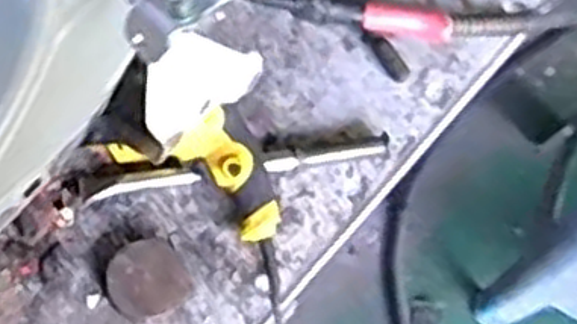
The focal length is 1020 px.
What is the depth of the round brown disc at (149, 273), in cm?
104.3
